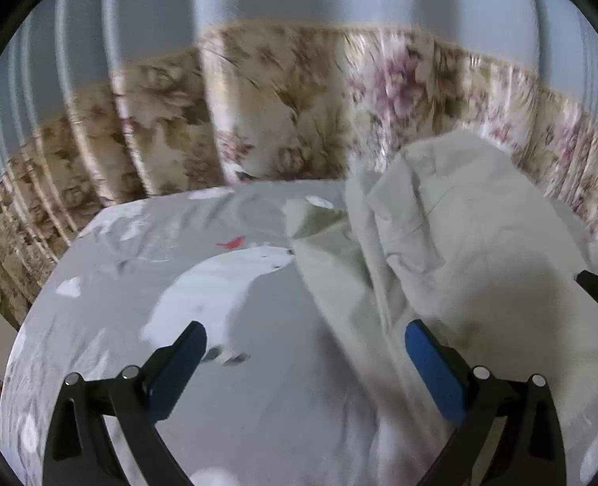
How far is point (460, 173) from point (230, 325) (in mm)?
232

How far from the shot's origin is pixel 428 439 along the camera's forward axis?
9.2cm

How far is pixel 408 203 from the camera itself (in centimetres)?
15.0

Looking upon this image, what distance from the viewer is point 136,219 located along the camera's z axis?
324 millimetres

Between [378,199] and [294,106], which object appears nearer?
[378,199]

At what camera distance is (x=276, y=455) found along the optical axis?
106mm

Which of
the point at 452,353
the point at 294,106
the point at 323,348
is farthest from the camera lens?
the point at 294,106

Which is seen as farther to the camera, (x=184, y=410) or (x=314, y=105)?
(x=314, y=105)

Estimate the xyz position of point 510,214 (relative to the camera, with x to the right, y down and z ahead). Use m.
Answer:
(0.167, -0.025, 0.136)

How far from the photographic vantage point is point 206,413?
0.418 ft

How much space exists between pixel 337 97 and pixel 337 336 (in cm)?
38.5

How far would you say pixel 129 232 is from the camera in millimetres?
299

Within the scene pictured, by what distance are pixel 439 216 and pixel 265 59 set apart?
0.976 ft

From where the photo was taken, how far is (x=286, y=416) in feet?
0.417

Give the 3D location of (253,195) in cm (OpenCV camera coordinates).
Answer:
(-6.3, -6.7, 32.8)

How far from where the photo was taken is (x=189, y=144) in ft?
1.335

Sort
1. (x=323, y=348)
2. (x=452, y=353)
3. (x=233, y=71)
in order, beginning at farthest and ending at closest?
(x=233, y=71), (x=323, y=348), (x=452, y=353)

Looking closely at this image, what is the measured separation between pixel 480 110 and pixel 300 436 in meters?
0.547

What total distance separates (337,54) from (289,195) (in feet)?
0.850

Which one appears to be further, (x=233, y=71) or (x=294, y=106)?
(x=294, y=106)

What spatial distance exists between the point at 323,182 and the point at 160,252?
23.9 centimetres

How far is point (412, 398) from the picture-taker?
11.0 cm

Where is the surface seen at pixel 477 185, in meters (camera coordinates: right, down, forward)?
(0.149, -0.050, 0.159)
